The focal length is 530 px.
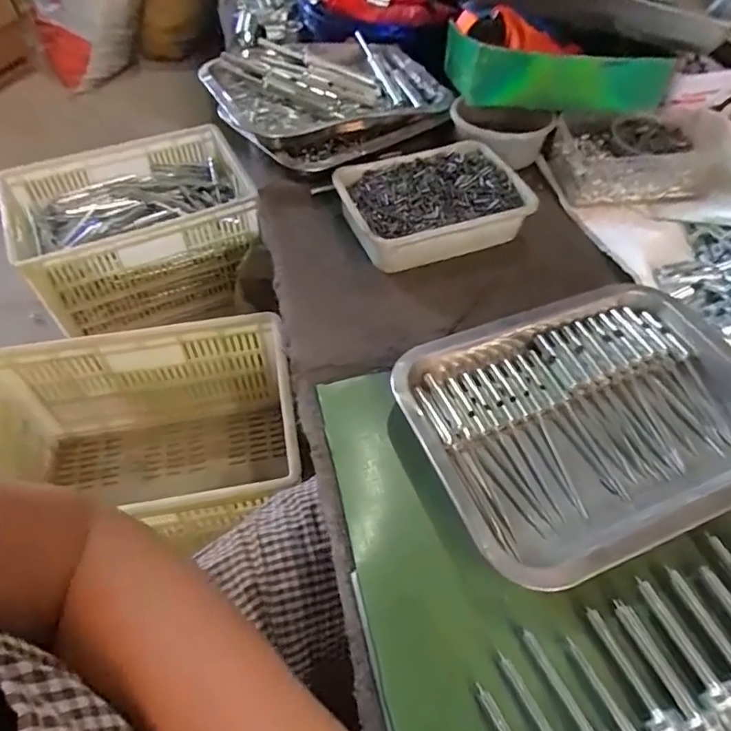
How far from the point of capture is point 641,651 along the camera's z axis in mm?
296

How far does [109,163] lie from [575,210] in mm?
967

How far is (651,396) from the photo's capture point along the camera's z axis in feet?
1.358

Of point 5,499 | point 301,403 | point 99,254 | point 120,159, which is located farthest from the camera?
point 120,159

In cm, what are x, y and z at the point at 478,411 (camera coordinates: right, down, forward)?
(8.4, 3.4, 39.3)

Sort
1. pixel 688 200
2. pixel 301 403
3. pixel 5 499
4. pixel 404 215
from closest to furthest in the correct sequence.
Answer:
1. pixel 5 499
2. pixel 301 403
3. pixel 404 215
4. pixel 688 200

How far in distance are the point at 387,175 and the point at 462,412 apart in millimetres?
271

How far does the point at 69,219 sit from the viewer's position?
1065 mm

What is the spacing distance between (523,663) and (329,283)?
349 mm

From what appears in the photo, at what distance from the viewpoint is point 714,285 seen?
18.71 inches

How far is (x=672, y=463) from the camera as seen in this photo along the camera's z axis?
0.379 meters

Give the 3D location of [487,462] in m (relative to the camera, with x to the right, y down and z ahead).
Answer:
(0.086, 0.068, 0.373)

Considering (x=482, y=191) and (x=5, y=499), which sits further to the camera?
(x=482, y=191)

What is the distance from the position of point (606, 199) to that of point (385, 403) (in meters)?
0.346

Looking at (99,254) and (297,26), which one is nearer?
(297,26)

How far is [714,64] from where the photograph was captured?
631 millimetres

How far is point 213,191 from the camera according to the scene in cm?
115.1

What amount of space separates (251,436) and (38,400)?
0.355 metres

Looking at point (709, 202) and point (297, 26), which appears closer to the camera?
point (709, 202)

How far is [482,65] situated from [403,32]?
0.660 ft

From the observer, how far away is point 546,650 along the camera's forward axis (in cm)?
31.0

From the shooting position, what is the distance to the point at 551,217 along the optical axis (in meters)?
0.571

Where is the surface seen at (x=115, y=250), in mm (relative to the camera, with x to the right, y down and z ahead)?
(-464, -212, 981)
